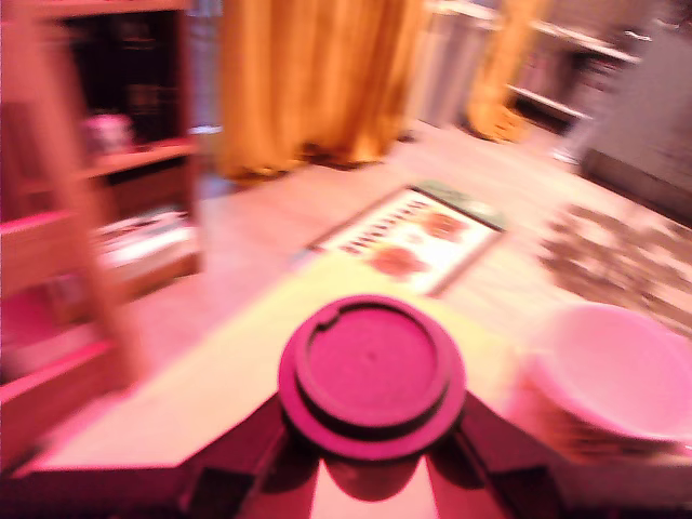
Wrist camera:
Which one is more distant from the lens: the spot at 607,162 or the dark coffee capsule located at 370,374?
The spot at 607,162
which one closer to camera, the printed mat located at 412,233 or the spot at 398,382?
The spot at 398,382
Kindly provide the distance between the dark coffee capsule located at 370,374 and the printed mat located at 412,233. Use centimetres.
Approximately 163 cm
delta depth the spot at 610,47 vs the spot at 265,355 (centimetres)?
Approximately 199 cm
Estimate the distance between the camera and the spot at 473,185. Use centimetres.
Approximately 204 cm
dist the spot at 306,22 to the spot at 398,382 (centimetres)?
Approximately 161 cm
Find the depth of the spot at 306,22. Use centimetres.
Approximately 150 cm
